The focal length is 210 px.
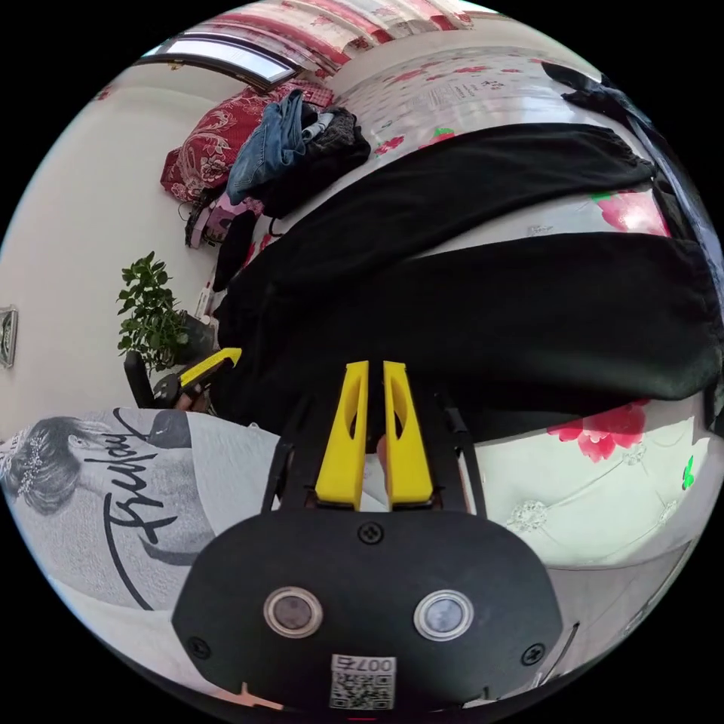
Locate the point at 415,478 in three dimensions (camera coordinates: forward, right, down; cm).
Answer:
(6.2, 1.8, 3.6)

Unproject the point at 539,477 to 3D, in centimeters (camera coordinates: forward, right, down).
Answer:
(17.7, 21.0, 12.9)

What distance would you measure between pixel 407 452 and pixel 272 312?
1.392ft

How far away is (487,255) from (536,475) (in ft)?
0.93

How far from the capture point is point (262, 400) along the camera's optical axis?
16.66 inches

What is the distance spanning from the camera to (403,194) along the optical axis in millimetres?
317

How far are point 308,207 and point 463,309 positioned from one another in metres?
0.62

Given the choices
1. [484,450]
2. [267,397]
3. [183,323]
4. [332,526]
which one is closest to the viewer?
[332,526]

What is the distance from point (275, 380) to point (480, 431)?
37.1 centimetres

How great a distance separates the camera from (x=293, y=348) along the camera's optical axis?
0.40 m

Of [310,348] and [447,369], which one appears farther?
[310,348]

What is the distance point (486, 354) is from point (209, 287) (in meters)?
1.58

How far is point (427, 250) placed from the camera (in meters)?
0.29

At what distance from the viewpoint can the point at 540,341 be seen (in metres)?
0.18

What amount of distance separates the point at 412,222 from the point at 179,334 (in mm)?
842

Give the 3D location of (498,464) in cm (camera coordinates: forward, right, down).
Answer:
(20.9, 16.4, 11.4)

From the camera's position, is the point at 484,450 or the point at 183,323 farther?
the point at 183,323

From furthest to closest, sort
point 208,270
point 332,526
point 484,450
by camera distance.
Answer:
point 208,270
point 484,450
point 332,526

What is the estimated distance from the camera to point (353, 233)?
36.4 cm

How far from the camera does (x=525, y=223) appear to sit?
19.4 cm

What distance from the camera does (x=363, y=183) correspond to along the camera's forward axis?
36.8cm

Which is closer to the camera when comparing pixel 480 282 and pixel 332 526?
pixel 332 526

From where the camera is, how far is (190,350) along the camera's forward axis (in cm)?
72.3
